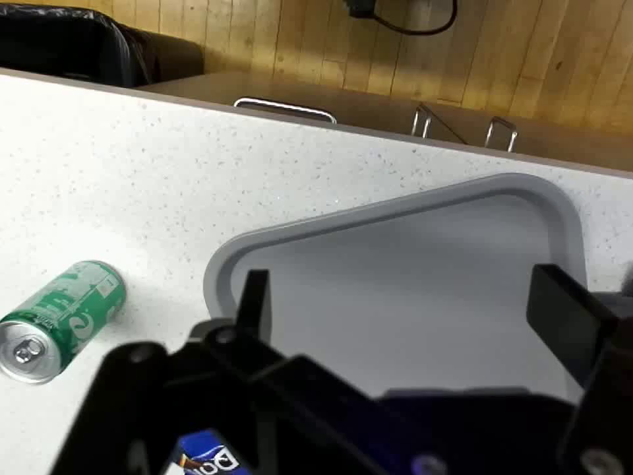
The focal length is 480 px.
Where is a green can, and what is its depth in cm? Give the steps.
Position in the image: (49, 328)
Endpoints: (36, 293), (80, 351)
Span in pixels = sqrt((80 - 36)**2 + (351 - 293)**2) = 73 px
Real span ~ 5.5 cm
Distance = focal length * real span / span in pixels = 480 * 5.5 / 73 = 36.2 cm
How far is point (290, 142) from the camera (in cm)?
37.5
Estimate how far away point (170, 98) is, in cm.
38.3
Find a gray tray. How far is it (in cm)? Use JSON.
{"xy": [400, 272], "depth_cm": 40.3}
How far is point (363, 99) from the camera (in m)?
1.180
